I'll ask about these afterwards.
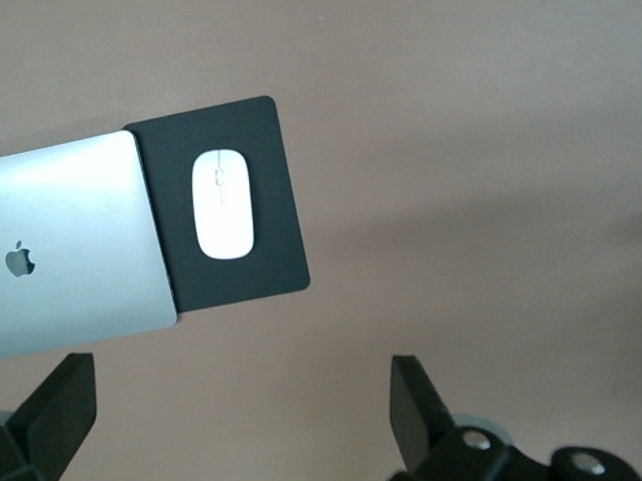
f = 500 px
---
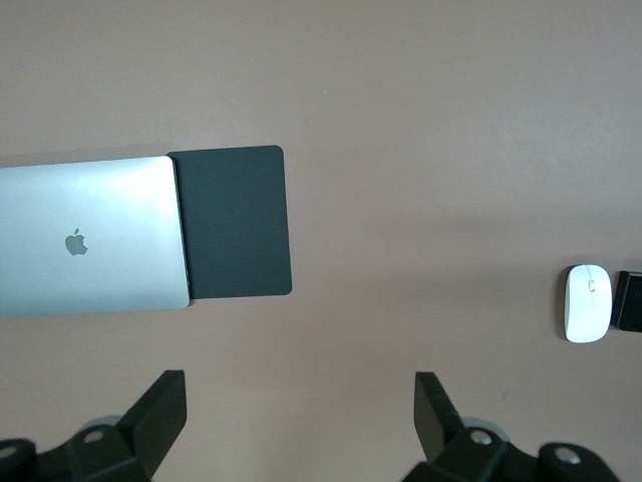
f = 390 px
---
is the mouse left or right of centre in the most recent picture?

right

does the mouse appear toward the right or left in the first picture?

left

